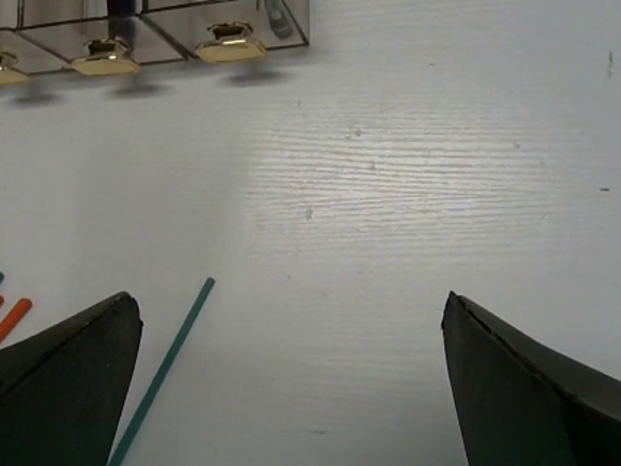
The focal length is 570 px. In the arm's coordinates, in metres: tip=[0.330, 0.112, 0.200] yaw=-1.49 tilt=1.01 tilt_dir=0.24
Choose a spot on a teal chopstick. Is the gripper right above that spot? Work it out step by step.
Teal chopstick: at (145, 404)
Going straight down, the gripper lands at: (380, 306)
Offset right in the image ≈ -0.150 m
Offset up in the image ≈ -0.064 m
Image right, in the arm's axes = (cos(yaw), sin(yaw)) = (cos(-1.49), sin(-1.49)) = (0.081, -0.997)
Image up, in the arm's axes = (-sin(yaw), cos(yaw)) = (0.997, 0.081)
Move = offset right × image right + offset up × image up = -0.150 × (0.081, -0.997) + (-0.064) × (0.997, 0.081) = (-0.076, 0.144) m
Target = tip + move = (0.330, 0.112) + (-0.076, 0.144) = (0.254, 0.256) m
Length of the move = √((-0.076)² + 0.144²) = 0.163 m
Lined up (within 0.02 m)? 0.163 ≥ 0.02, so no
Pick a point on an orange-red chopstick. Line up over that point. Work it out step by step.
Orange-red chopstick: at (22, 306)
Going straight down, the gripper lands at: (380, 306)
Offset right in the image ≈ -0.241 m
Offset up in the image ≈ -0.004 m
Image right, in the arm's axes = (cos(yaw), sin(yaw)) = (cos(-1.49), sin(-1.49)) = (0.081, -0.997)
Image up, in the arm's axes = (-sin(yaw), cos(yaw)) = (0.997, 0.081)
Move = offset right × image right + offset up × image up = -0.241 × (0.081, -0.997) + (-0.004) × (0.997, 0.081) = (-0.024, 0.240) m
Target = tip + move = (0.330, 0.112) + (-0.024, 0.240) = (0.306, 0.352) m
Length of the move = √((-0.024)² + 0.240²) = 0.241 m
Lined up to begin with (within 0.02 m)? 0.241 ≥ 0.02, so no
